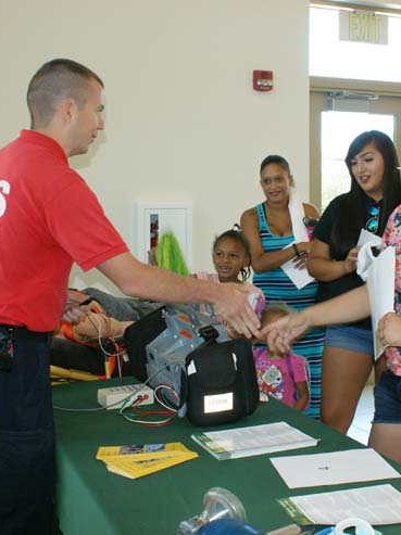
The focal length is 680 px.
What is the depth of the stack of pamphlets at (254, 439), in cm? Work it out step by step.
Endpoints: (191, 435), (317, 442)
Actual span: about 35.6 cm
Span in pixels = sqrt((317 - 191)^2 + (442 - 435)^2) = 126 px
Depth = focal length * actual span / span in pixels = 680 * 35.6 / 126 = 192.1 cm
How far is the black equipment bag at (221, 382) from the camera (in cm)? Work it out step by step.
Endpoints: (221, 341), (221, 425)
Actual span: about 25.6 cm
Span in pixels = 425 - 341 = 84 px
Depth = focal length * actual span / span in pixels = 680 * 25.6 / 84 = 207.2 cm
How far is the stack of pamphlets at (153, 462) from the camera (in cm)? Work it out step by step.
Endpoints: (96, 459), (198, 453)
Actual span: about 27.1 cm
Span in pixels = sqrt((198 - 96)^2 + (459 - 453)^2) = 102 px
Depth = focal length * actual span / span in pixels = 680 * 27.1 / 102 = 180.7 cm
